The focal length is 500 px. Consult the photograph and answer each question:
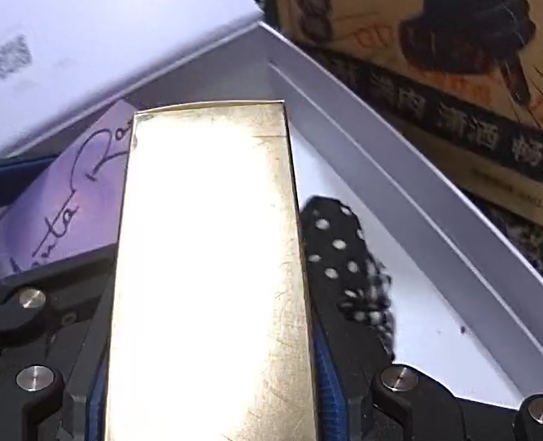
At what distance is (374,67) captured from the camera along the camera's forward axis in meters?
0.189

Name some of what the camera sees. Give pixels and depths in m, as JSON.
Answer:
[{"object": "gold Dove chocolate box", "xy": [212, 325], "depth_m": 0.090}, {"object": "gift box", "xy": [513, 270], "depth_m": 0.133}, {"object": "black-and-white dotted cloth", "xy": [349, 270], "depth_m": 0.145}, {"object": "purple box", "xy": [58, 212], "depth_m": 0.158}]

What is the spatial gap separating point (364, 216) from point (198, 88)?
3.66 inches

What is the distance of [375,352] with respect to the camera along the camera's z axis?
0.095 metres

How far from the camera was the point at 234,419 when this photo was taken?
8.1cm

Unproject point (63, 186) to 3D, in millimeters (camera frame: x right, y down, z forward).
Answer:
(-72, -11, 163)

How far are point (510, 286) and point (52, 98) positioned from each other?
191mm

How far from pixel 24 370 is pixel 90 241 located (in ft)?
0.243

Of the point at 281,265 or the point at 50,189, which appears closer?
the point at 281,265

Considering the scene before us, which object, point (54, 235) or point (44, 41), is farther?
point (44, 41)

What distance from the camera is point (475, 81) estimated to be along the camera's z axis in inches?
6.32

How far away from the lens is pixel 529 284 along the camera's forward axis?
127 mm

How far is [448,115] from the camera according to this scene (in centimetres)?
18.0

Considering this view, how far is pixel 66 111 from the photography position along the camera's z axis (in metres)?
0.197

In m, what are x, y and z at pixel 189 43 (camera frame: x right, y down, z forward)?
(-0.035, -0.076, 0.205)

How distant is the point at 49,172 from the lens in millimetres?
167

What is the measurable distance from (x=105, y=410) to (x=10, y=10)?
210mm
